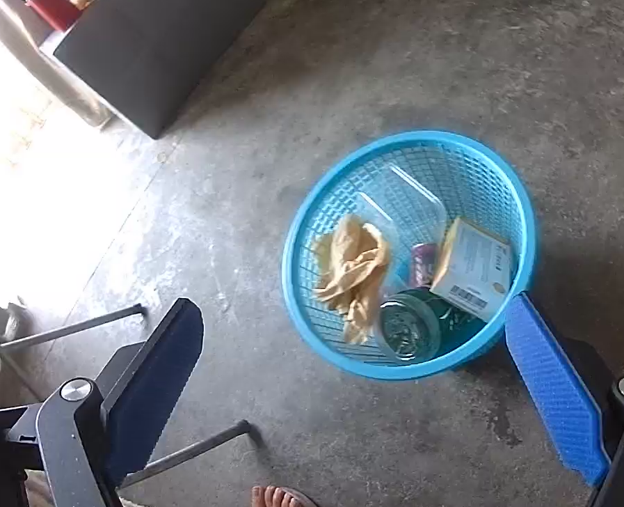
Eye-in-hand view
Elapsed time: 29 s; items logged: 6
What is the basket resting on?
The basket is resting on a grey concrete floor.
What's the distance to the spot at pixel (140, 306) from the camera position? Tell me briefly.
Close to 90.1 centimetres.
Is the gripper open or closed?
Open
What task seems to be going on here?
Possibly sorting or collecting trash
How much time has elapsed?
29 seconds
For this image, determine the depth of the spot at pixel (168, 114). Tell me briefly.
Roughly 114.6 centimetres.
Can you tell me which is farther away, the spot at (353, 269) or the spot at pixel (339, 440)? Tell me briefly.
Farther: the spot at pixel (339, 440)
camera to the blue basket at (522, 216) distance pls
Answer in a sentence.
It's 33.9 centimetres away.
